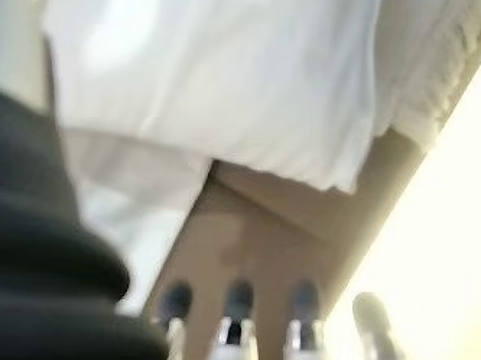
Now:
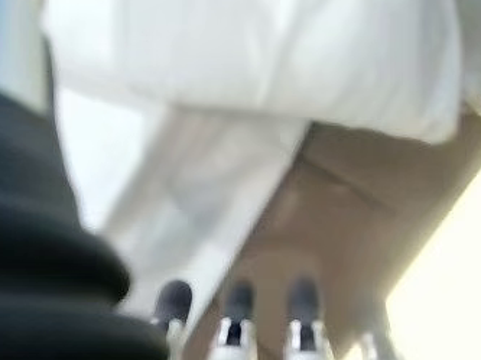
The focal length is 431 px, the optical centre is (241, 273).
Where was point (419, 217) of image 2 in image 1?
[346, 242]
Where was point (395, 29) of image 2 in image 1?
[297, 45]
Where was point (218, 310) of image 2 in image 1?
hidden
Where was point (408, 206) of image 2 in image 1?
[333, 231]
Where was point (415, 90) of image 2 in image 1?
[326, 113]
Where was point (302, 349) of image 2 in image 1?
on the gripper
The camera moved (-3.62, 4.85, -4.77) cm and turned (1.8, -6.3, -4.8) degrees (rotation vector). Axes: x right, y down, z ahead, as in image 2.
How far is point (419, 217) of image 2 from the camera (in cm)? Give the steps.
Same point in image 1: (346, 242)
Lens distortion: small
With the camera's turn undone = (346, 242) rotated by (-1.8, 6.3, 4.8) degrees = (399, 266)
Disparity in y = 266 - 217 = 49 px
Pixels from centre = 266 - 273 = -7 px
Depth = (focal length * move down - pixels from centre * move ahead) / disparity = (431 * 4.85 - (-7) * (-4.77)) / 49 = (2090.35 - 33.39) / 49 = 2056.96 / 49 = 42.0 cm
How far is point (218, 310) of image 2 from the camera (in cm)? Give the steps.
Same point in image 1: hidden, so can't triangulate
Depth by eye ≈ 50.6 cm
